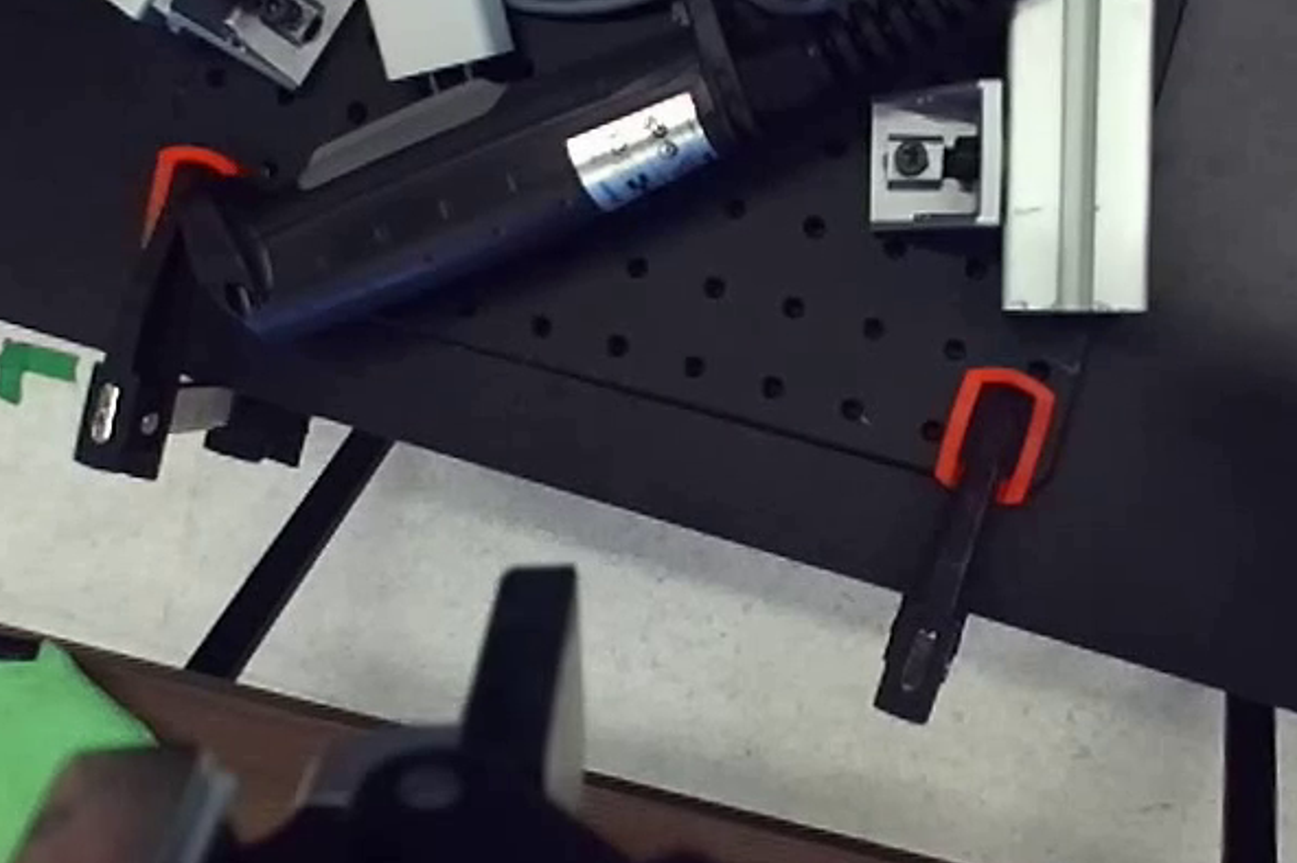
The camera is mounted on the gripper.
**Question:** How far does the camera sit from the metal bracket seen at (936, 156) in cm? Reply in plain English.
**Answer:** The depth at the metal bracket seen at (936, 156) is 44.6 centimeters.

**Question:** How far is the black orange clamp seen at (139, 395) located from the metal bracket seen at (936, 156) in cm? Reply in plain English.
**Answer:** The 3D distance between the black orange clamp seen at (139, 395) and the metal bracket seen at (936, 156) comes to 25.5 centimeters.

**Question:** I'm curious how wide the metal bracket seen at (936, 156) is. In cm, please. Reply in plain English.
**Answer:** From the image, the width of the metal bracket seen at (936, 156) is estimated at 3.8 centimeters.

